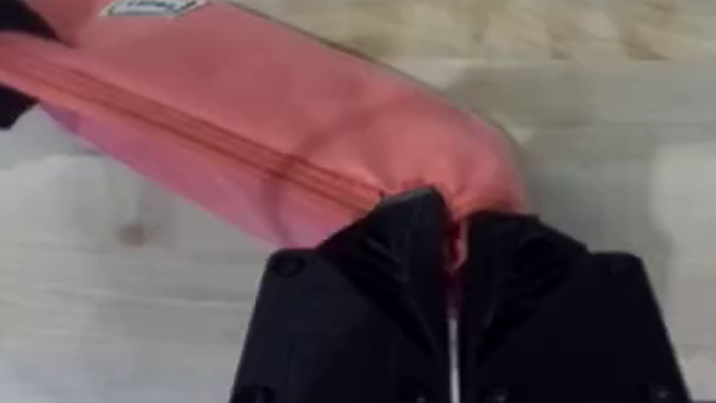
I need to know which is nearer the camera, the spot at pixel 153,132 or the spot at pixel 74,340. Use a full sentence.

Of the spot at pixel 153,132 and the spot at pixel 74,340, nearest the camera position is the spot at pixel 153,132.

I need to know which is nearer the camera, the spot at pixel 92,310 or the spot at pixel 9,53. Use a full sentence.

Of the spot at pixel 92,310 and the spot at pixel 9,53, nearest the camera position is the spot at pixel 9,53.

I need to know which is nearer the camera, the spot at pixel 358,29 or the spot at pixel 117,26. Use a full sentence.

Of the spot at pixel 358,29 and the spot at pixel 117,26, nearest the camera position is the spot at pixel 117,26.

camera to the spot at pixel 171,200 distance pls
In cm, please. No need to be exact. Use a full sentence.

The range from the camera to the spot at pixel 171,200 is 32 centimeters.

